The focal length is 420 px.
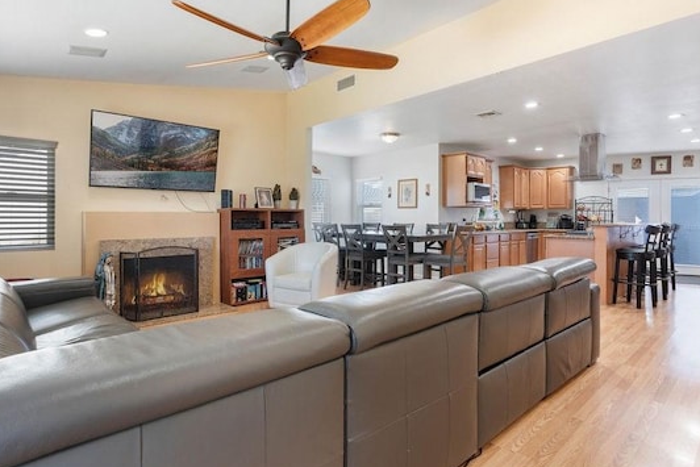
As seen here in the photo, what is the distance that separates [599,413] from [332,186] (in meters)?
6.98

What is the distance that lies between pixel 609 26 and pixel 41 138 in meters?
5.05

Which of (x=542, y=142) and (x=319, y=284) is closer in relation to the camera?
(x=319, y=284)

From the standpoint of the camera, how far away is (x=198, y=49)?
3742 mm

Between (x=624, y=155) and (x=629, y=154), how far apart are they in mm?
95

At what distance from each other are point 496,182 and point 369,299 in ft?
26.7

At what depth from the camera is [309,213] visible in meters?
6.02

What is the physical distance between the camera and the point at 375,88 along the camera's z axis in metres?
4.63

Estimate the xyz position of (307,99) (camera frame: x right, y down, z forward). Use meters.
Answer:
(-0.58, -1.79, 5.58)

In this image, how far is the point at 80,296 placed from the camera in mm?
3280

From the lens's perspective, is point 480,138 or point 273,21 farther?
point 480,138

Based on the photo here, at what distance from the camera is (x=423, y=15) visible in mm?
3520

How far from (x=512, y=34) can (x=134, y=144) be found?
395cm

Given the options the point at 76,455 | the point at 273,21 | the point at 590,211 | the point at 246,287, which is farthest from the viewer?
the point at 590,211

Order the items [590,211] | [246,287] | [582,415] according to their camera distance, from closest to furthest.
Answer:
1. [582,415]
2. [246,287]
3. [590,211]

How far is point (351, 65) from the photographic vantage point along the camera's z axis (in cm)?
313

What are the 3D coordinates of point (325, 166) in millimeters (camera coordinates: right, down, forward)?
(-518, -1406, 8790)

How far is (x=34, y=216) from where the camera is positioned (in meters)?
4.16

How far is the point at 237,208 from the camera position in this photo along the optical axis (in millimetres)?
5231

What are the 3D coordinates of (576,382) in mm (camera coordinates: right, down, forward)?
(1528, 1000, 2978)

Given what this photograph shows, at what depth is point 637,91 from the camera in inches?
167

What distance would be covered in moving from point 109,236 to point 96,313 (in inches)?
80.3
